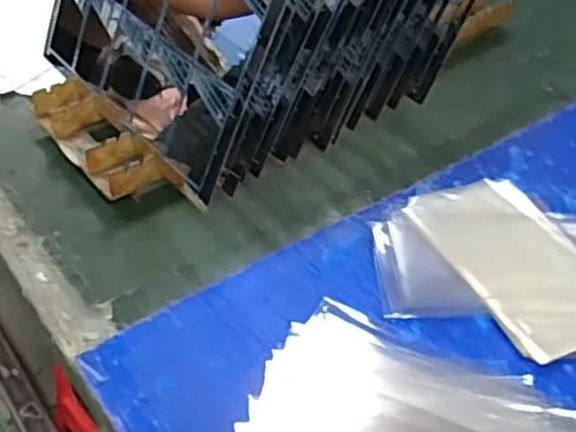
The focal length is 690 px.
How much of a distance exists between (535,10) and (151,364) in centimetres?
70.2

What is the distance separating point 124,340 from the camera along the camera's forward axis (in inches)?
20.12

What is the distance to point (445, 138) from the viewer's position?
721 mm

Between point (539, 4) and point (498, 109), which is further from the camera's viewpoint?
point (539, 4)

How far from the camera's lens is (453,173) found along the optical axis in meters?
0.675

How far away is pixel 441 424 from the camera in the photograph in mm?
482

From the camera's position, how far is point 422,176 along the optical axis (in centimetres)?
67.8

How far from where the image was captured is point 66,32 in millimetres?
684

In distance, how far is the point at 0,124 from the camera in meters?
0.694

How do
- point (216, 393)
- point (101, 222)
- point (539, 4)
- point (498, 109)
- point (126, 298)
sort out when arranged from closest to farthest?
point (216, 393) → point (126, 298) → point (101, 222) → point (498, 109) → point (539, 4)

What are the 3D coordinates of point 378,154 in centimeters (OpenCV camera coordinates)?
(8.9, -6.2, 69.4)

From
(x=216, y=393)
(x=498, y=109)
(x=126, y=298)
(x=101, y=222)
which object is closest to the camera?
(x=216, y=393)

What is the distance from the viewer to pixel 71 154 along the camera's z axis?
2.084 feet

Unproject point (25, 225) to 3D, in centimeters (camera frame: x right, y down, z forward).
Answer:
(-23.0, 0.9, 59.2)

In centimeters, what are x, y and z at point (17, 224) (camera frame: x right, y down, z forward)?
(-23.6, 0.8, 59.2)

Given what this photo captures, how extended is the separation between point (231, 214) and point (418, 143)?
0.221 m

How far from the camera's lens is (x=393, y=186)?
0.670 m

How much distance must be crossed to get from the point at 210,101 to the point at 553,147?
1.199 ft

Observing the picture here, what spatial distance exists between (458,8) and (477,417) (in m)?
0.373

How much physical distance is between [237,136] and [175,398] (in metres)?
0.208

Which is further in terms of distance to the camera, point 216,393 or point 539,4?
point 539,4

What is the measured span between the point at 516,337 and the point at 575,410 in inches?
2.60
